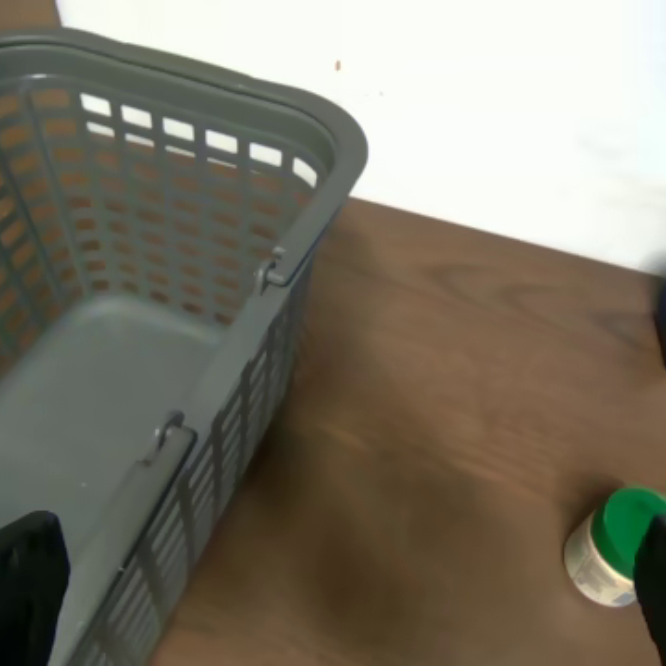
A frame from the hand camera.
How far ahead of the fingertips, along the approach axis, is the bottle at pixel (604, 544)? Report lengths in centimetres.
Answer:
about 25.7 centimeters
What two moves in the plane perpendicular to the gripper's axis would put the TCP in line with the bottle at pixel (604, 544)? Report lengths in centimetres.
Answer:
19.0 centimeters right, then 26.2 centimeters down
